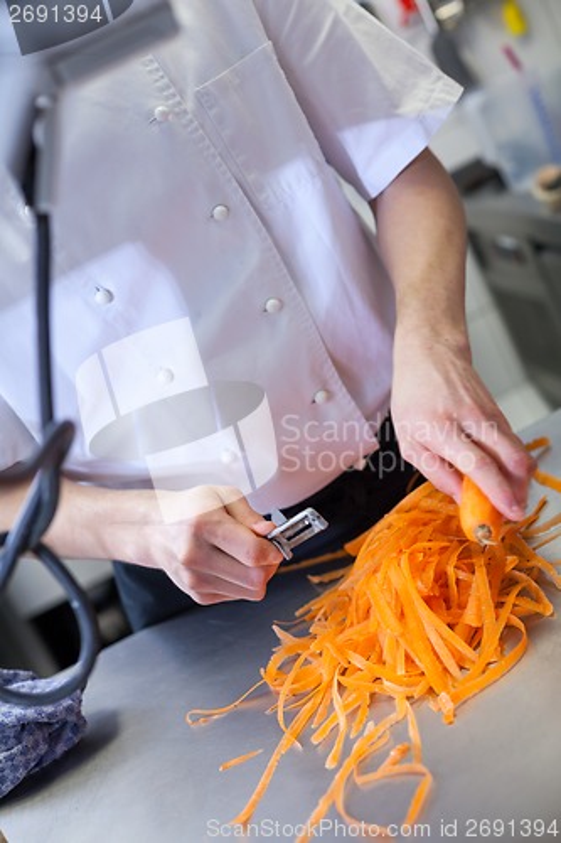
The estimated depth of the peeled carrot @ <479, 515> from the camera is 1.29 m.
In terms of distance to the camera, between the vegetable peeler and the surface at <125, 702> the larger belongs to the surface at <125, 702>.
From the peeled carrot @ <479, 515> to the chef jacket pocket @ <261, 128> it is 0.44 m.
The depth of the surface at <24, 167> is 0.88 m.
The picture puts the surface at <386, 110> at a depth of 1.56 m.
